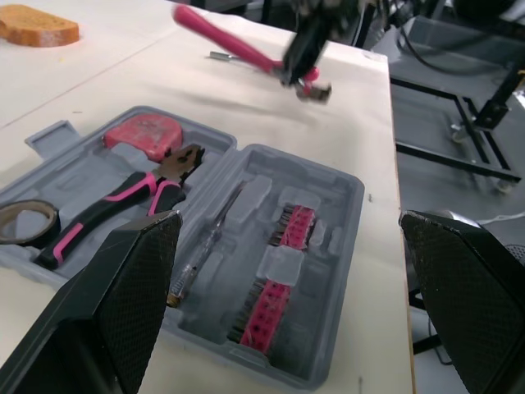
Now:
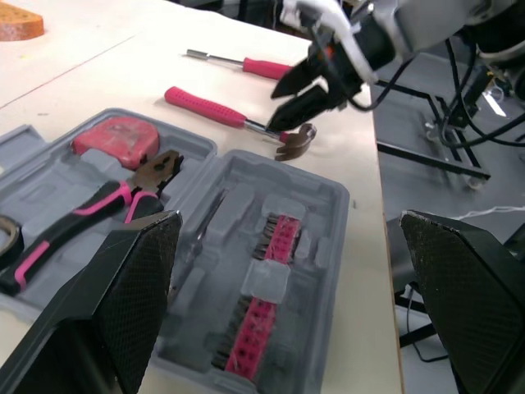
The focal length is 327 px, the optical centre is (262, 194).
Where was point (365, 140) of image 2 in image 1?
[384, 137]
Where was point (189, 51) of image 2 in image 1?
[211, 53]
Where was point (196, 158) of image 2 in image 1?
[216, 151]
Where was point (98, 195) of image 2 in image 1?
[126, 184]
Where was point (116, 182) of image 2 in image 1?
[143, 173]
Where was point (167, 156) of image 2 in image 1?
[190, 149]
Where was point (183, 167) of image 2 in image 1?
[204, 159]
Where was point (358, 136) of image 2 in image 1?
[377, 133]
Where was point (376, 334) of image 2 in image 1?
[388, 320]
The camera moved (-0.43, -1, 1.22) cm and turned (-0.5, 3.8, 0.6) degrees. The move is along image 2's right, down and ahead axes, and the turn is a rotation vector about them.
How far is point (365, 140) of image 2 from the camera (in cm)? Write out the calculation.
Match in image 1: (384, 137)
Lens distortion: small
Corrected for the turn = (384, 137) rotated by (0.5, -3.8, -0.6) degrees = (359, 134)
Shift in x = 359 - 365 = -6 px, too small to triangulate
Estimated depth: about 42.2 cm
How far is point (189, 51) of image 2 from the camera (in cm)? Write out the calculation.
Match in image 1: (211, 53)
Lens distortion: small
Corrected for the turn = (211, 53) rotated by (0.5, -3.8, -0.6) degrees = (187, 48)
Shift in y = 48 - 51 = -3 px, too small to triangulate
Estimated depth: about 49.5 cm
